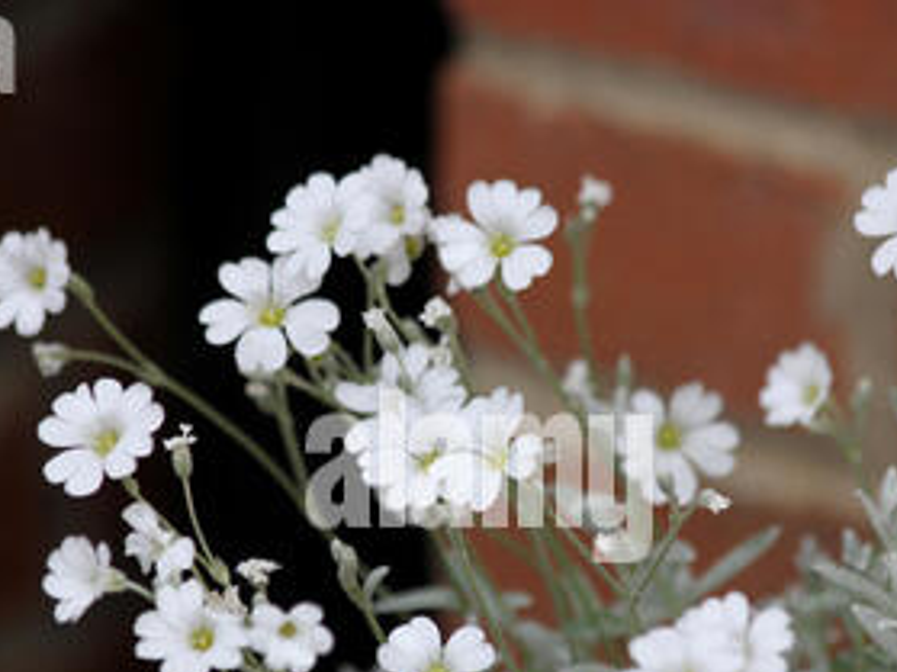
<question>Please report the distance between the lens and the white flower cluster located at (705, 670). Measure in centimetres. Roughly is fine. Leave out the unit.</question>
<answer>54</answer>
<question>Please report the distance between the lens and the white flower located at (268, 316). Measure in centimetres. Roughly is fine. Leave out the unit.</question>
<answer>61</answer>
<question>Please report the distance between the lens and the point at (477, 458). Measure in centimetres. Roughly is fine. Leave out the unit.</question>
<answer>57</answer>
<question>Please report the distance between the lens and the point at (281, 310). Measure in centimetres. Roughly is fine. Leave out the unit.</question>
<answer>61</answer>
